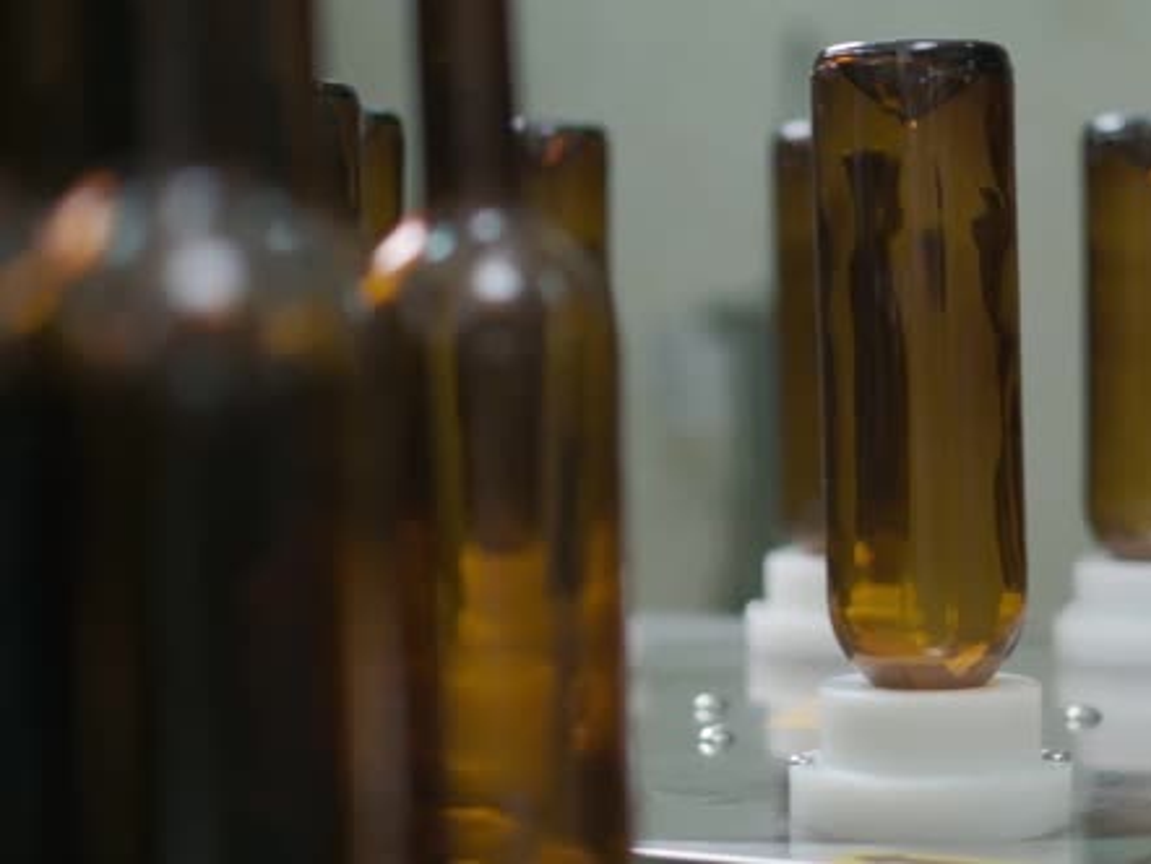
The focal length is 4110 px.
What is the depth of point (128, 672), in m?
0.958
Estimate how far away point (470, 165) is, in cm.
110.0
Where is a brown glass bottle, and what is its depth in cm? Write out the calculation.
Pixel: (923, 355)
Edge pixels: (912, 42), (928, 683)
Apparent span = sqrt((928 - 912)^2 + (683 - 42)^2) = 641 px
Real span ≈ 23.2 cm
Depth = focal length * real span / apparent span = 4110 * 23.2 / 641 = 148.8 cm
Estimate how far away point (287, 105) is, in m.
0.988
